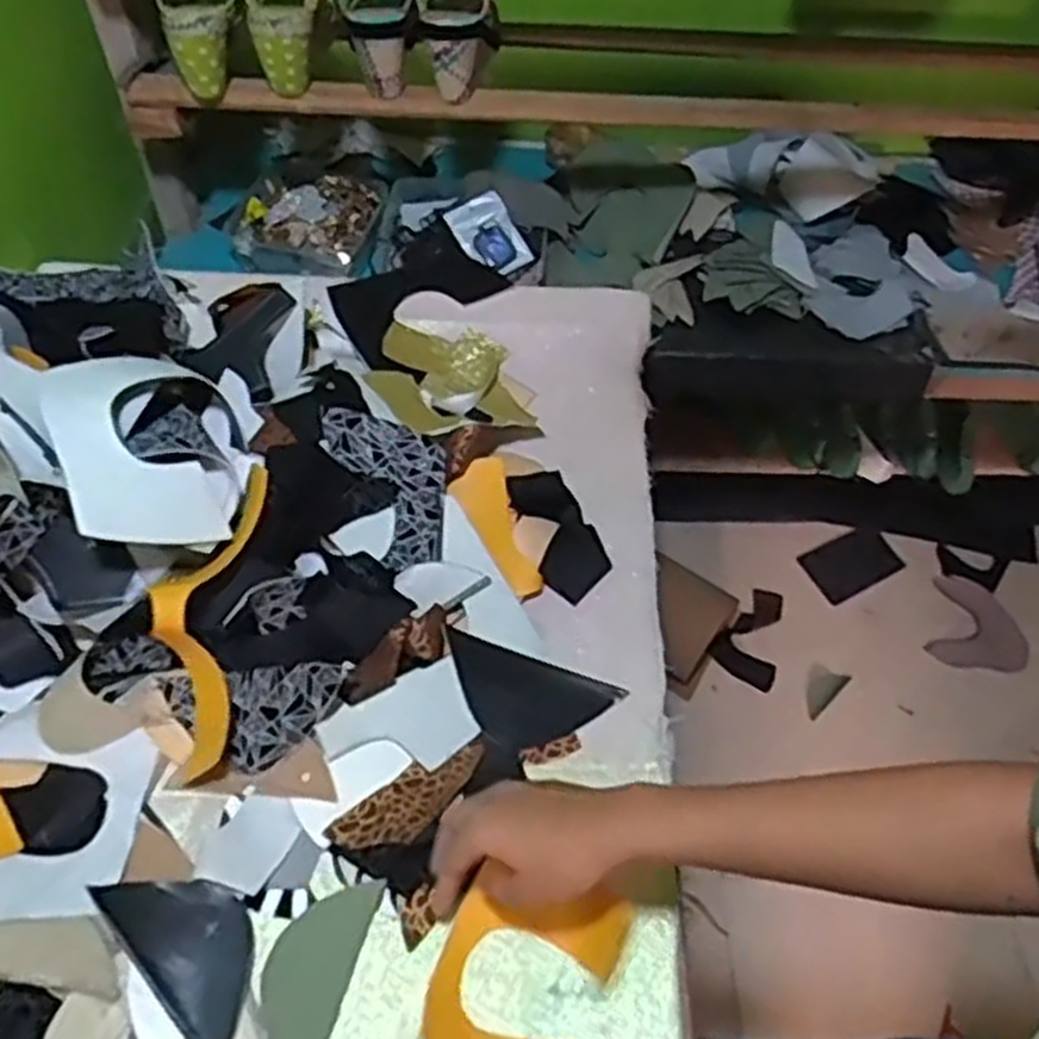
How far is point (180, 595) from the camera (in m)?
0.629
